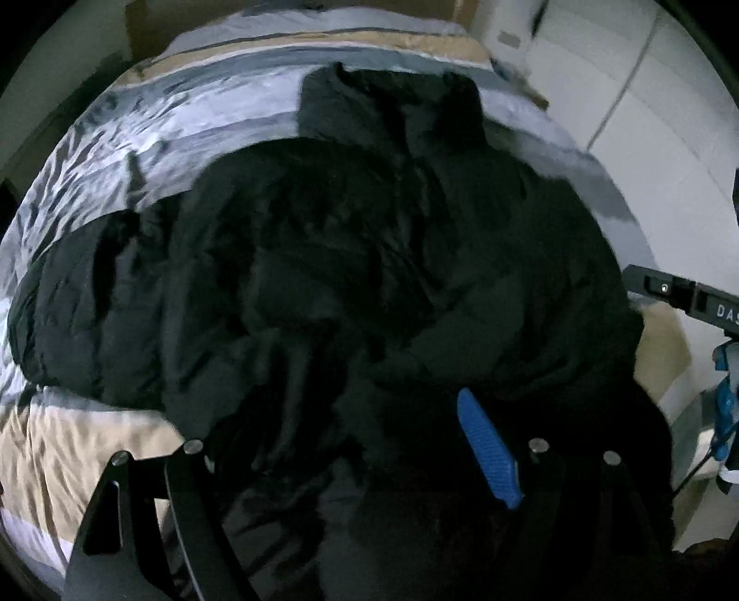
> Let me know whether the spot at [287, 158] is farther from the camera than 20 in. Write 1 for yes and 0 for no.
0
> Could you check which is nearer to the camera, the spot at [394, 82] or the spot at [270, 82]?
The closer one is the spot at [394, 82].
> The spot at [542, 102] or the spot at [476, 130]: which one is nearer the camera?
The spot at [476, 130].
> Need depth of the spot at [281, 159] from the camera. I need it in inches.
Depth: 10.0 in.
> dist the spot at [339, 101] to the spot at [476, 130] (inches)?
Around 8.3 in, point to point.
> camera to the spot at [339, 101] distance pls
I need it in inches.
The camera is 12.3 in from the spot at [339, 101].
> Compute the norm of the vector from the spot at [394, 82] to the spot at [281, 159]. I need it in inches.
Straight line: 14.2 in.
